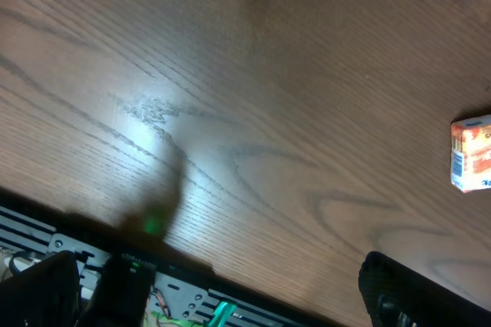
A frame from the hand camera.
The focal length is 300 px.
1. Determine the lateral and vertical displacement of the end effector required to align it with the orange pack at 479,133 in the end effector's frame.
0.248 m to the right, then 0.023 m down
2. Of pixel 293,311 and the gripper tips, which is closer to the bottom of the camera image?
pixel 293,311
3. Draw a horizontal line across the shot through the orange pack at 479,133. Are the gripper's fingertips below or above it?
below
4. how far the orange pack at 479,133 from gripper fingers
0.314 m
